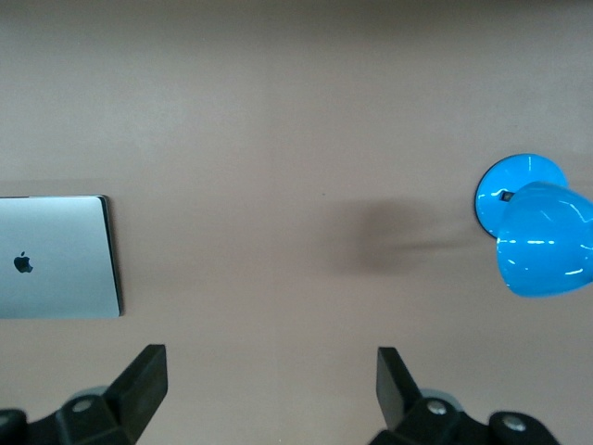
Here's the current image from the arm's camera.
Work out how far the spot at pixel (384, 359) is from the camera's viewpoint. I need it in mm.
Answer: Around 137mm.
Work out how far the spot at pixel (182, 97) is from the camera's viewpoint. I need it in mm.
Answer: Around 550mm.
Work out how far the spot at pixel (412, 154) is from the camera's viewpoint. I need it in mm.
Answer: Around 559mm.
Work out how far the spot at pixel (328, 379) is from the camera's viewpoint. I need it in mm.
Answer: Around 638mm.
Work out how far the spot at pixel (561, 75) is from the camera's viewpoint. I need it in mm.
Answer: Around 531mm.
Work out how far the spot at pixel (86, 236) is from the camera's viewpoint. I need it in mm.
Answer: Around 586mm.
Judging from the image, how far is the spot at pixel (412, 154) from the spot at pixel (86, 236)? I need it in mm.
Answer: About 544mm apart.
